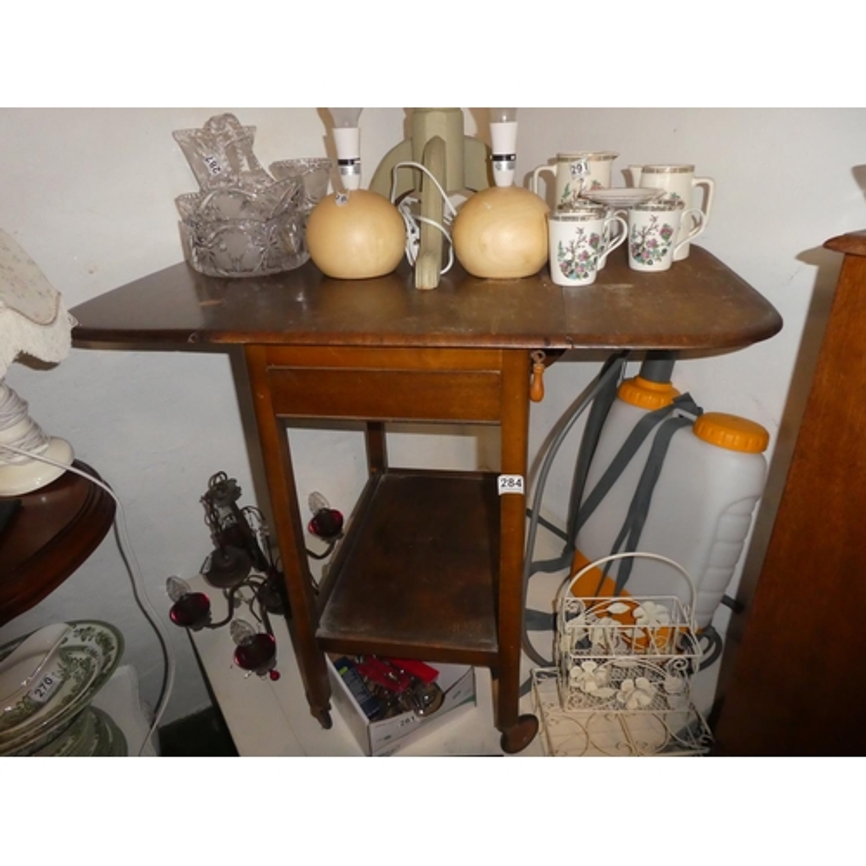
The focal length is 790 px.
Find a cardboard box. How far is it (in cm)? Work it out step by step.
Pixel: (406, 721)
Edge pixels: (347, 724), (473, 693)
Span in the image = √((473 - 347)² + (724 - 693)²) = 130 px
Real span ≈ 20.4 cm
Distance = focal length × real span / span in the image = 790 × 20.4 / 130 = 124.0 cm
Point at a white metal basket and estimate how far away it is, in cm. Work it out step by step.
Pixel: (626, 648)
Edge pixels: (555, 650), (698, 645)
Span in the image = √((698 - 555)² + (650 - 645)²) = 143 px
Real span ≈ 22.8 cm
Distance = focal length × real span / span in the image = 790 × 22.8 / 143 = 126.0 cm
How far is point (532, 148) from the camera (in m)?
1.442
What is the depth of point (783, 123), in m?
1.058
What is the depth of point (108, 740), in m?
1.252
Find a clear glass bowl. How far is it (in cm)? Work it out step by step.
Pixel: (245, 231)
Edge pixels: (180, 234), (302, 227)
Span in the image = √((302 - 180)² + (234 - 227)²) = 122 px
Real span ≈ 17.3 cm
Distance = focal length × real span / span in the image = 790 × 17.3 / 122 = 112.0 cm
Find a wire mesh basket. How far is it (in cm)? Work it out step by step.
Pixel: (615, 728)
Edge pixels: (536, 710), (710, 743)
Span in the image = √((710 - 536)² + (743 - 710)²) = 177 px
Real span ≈ 28.4 cm
Distance = focal length × real span / span in the image = 790 × 28.4 / 177 = 126.8 cm
